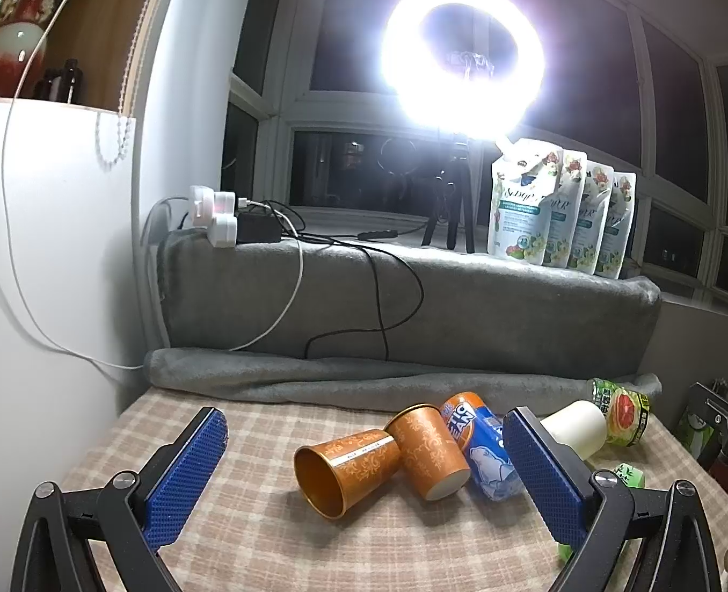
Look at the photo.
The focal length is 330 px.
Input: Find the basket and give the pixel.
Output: I can't see the basket here.
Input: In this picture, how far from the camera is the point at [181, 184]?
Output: 47.9 cm
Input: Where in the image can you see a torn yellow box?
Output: I can't find the torn yellow box in this picture.
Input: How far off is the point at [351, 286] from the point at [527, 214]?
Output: 30.4 cm
